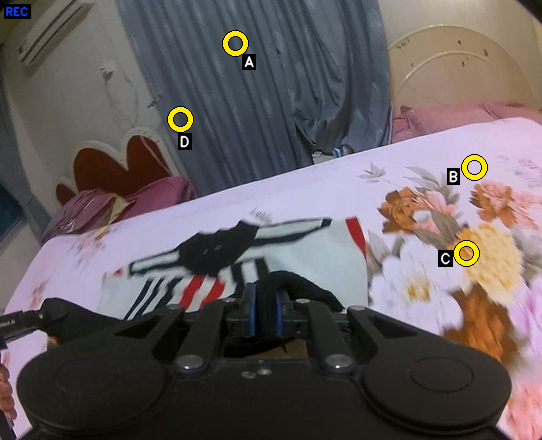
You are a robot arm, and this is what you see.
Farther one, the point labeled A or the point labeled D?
point labeled D
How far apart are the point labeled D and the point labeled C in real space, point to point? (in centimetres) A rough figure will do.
159
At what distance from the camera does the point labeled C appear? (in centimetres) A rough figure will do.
24
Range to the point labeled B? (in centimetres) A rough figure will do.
34
